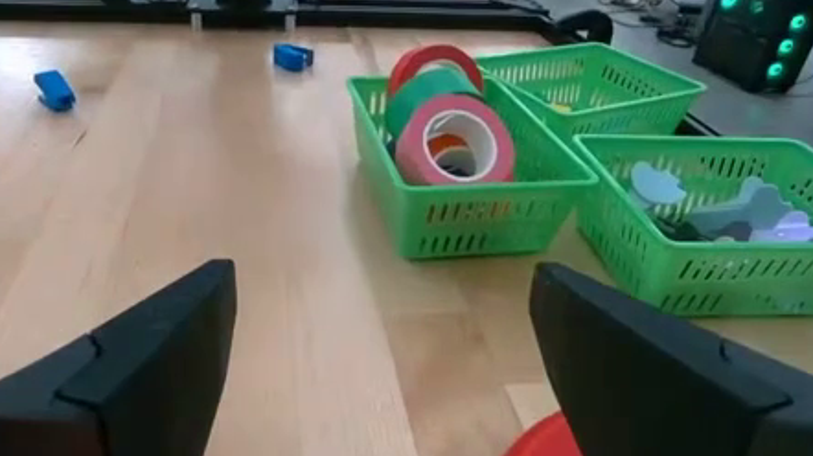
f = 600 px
Q1. How far do the fingertips need to slide left or right to match up with the small blue block at pixel x=56, y=96, in millimeters? Number only. Count right as positive.
A1. -234

Q2. How far am I from the green roll, measured at the fingertips, in millimeters? Number only.
A2. 274

Q3. How far away is the tape at pixel x=453, y=114 from the hand's fingertips, in millimeters? Number only.
A3. 244

Q4. How far must the end effector move forward until its tips are level with the small blue block at pixel x=56, y=96, in millimeters? Number only.
A4. 372

